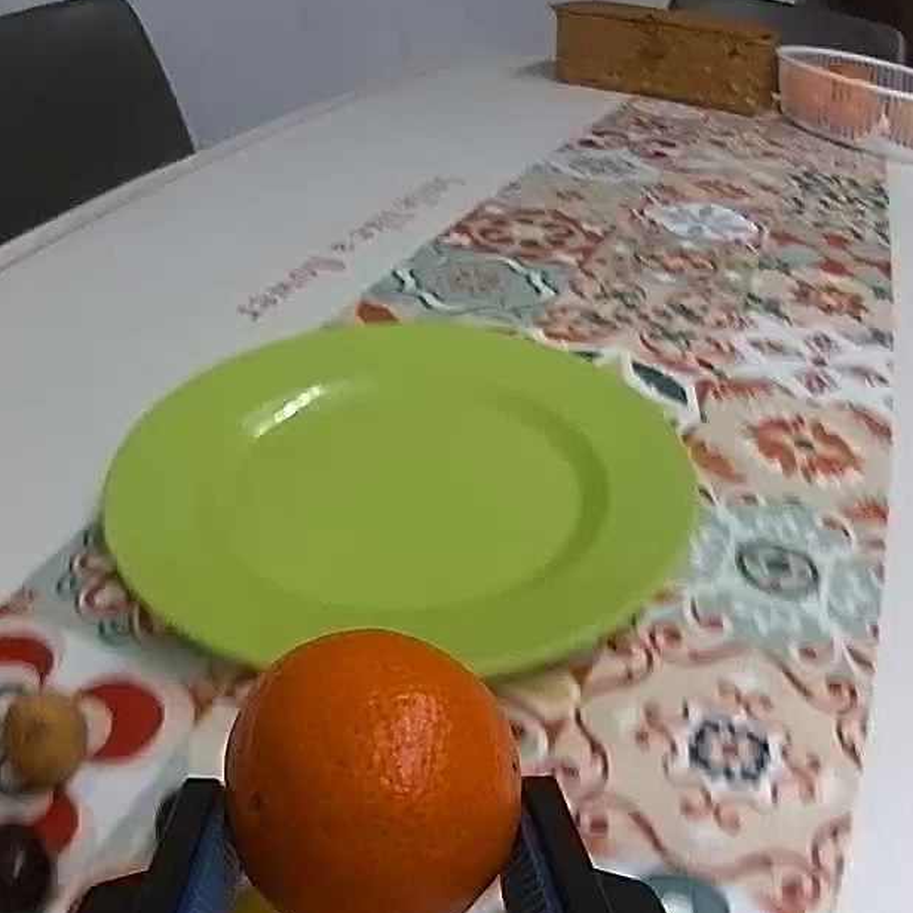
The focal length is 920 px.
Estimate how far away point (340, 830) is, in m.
0.101
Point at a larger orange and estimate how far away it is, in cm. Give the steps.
Location: (367, 762)
Edge pixels: (226, 789), (518, 789)
Apparent span = 518 - 226 = 292 px
Physical span ≈ 3.5 cm
Depth = focal length × physical span / apparent span = 920 × 3.5 / 292 = 11.0 cm
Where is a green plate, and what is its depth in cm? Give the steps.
Location: (466, 487)
Edge pixels: (108, 483), (693, 509)
Apparent span = √((693 - 108)² + (509 - 483)²) = 586 px
Physical span ≈ 21.5 cm
Depth = focal length × physical span / apparent span = 920 × 21.5 / 586 = 33.8 cm
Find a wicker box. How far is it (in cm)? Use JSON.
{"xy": [606, 45], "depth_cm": 91.6}
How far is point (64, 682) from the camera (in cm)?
28.6
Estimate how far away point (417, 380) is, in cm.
40.0
